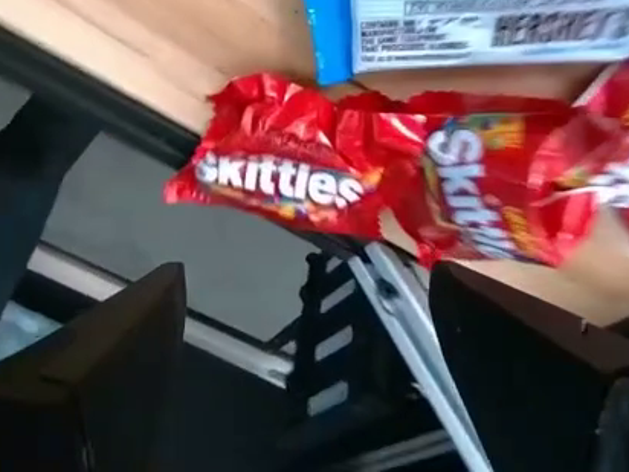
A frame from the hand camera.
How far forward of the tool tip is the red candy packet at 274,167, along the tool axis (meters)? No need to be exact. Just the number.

0.05

